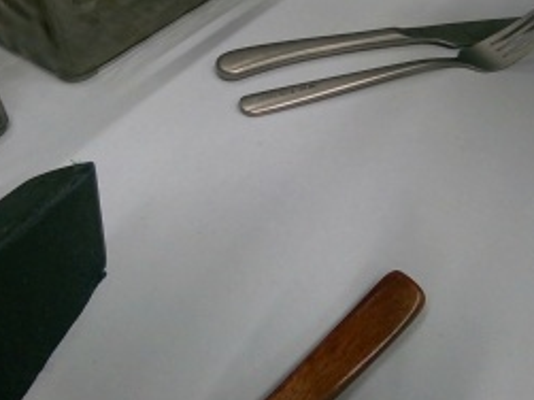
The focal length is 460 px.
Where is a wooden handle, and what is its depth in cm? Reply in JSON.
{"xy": [373, 324], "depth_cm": 14.5}
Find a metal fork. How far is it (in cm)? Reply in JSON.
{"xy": [509, 45], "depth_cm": 27.4}
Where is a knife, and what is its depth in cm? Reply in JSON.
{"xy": [249, 60], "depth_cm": 23.5}
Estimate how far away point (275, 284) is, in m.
0.158
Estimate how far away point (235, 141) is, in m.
0.203
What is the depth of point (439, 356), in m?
0.146
